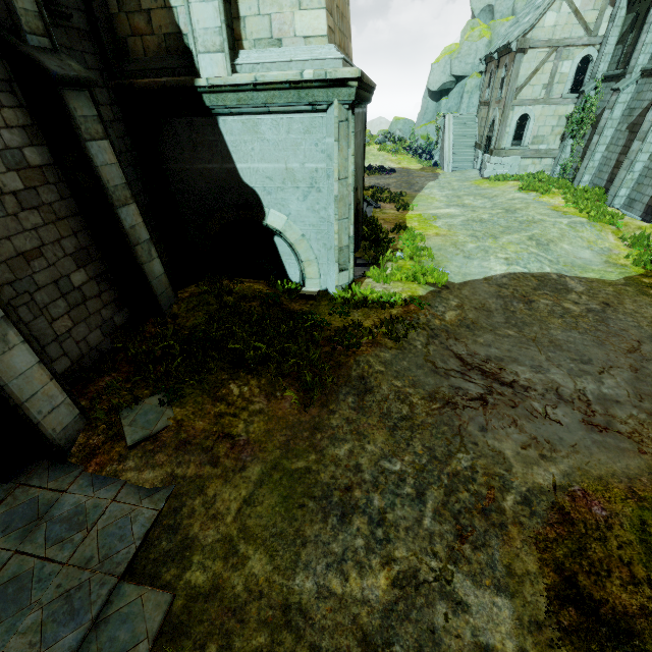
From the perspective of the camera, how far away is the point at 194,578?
406 cm

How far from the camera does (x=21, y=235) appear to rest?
5.38 metres

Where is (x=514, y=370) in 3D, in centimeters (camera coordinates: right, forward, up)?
(394, 680, -93)

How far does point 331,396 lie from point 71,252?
5662 millimetres

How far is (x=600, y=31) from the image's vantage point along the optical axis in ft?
60.2

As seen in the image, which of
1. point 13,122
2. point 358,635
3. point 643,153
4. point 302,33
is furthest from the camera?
point 643,153

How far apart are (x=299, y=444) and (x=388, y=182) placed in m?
22.8

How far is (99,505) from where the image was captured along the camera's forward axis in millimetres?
4672

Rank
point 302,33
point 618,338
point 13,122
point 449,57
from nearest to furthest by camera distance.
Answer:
1. point 13,122
2. point 302,33
3. point 618,338
4. point 449,57

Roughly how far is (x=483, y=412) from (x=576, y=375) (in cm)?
241

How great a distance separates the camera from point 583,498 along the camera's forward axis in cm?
457

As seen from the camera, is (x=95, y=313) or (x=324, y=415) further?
(x=95, y=313)

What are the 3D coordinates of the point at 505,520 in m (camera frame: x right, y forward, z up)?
(2.41, 4.37, -2.60)

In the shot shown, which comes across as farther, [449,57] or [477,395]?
[449,57]

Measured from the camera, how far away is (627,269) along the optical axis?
419 inches

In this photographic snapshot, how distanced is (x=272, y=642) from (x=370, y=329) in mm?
5252

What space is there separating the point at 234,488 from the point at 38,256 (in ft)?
17.0

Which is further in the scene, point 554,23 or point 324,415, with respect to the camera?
point 554,23

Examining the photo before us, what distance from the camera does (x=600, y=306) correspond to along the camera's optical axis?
8.81 m

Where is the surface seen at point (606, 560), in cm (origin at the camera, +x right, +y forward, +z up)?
(340, 395, -285)

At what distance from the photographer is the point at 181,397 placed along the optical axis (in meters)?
5.89

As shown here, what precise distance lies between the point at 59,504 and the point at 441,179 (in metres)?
26.4

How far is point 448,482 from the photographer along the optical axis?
4.83 meters
